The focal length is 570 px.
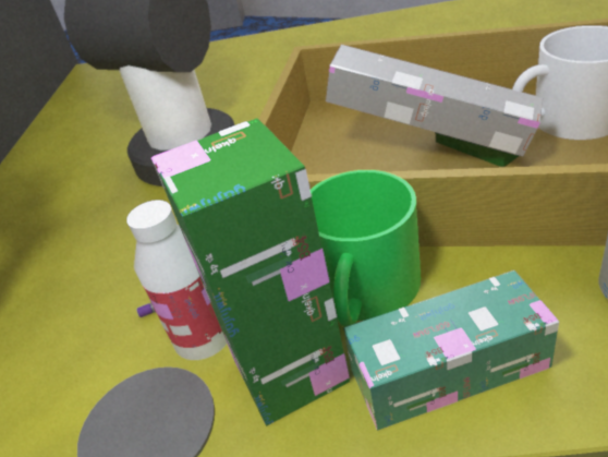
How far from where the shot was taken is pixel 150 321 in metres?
0.49

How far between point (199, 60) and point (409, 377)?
0.42 m

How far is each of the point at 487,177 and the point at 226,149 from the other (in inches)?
9.00

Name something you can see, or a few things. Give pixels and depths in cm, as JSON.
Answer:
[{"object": "bottle", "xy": [173, 283], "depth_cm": 39.8}, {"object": "mug", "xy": [583, 85], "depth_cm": 54.8}, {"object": "coaster", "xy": [146, 431], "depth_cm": 40.3}, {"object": "box", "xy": [259, 262], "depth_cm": 31.2}]

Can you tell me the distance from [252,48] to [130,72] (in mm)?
392

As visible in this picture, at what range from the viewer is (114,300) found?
1.715 ft

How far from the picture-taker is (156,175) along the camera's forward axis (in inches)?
25.46

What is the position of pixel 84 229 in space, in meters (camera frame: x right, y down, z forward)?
(-0.239, 0.001, 0.621)

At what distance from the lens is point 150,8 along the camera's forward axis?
0.54 meters

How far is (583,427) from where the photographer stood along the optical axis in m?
0.35

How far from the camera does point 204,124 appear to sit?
0.66 m

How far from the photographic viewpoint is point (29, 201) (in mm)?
689

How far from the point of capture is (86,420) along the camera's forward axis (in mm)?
420

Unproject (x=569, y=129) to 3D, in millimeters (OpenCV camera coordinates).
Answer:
(276, -103, 581)

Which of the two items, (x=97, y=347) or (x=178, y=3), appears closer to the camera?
(x=97, y=347)

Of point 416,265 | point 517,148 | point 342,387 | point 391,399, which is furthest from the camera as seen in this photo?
point 517,148

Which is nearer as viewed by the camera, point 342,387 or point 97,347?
point 342,387

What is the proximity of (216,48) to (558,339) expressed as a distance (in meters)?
0.77
